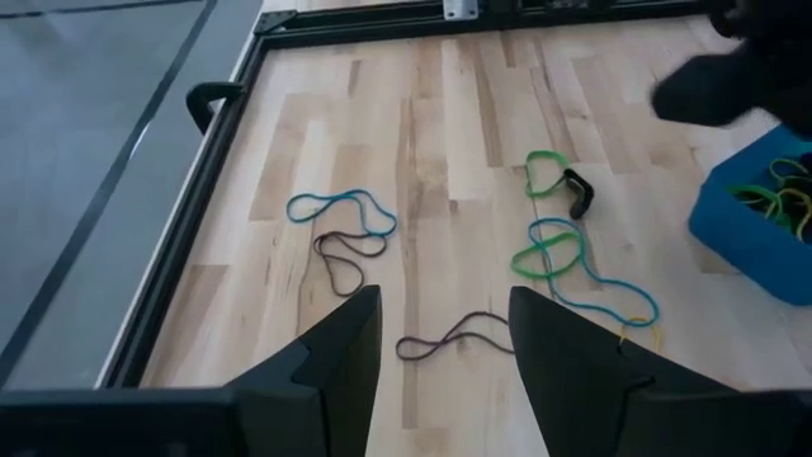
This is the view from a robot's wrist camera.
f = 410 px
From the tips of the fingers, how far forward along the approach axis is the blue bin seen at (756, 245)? 209 millimetres forward.
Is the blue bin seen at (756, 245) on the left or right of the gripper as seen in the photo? It's right for the blue bin seen at (756, 245).
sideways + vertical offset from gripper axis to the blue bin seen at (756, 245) Shift 269 millimetres right and 66 millimetres down.
